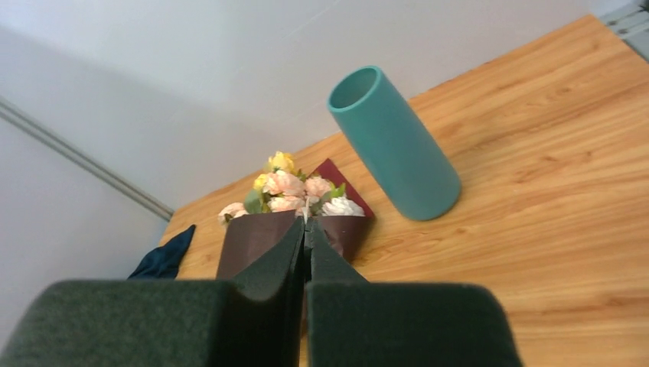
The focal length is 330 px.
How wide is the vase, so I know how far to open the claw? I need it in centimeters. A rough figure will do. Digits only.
8
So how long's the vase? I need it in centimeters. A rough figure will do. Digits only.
22
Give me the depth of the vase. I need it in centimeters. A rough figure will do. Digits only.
37
